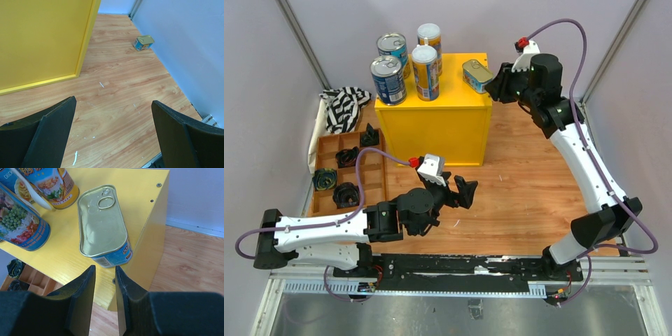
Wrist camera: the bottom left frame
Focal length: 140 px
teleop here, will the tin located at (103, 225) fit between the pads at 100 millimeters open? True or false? true
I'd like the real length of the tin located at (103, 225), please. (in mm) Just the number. 108
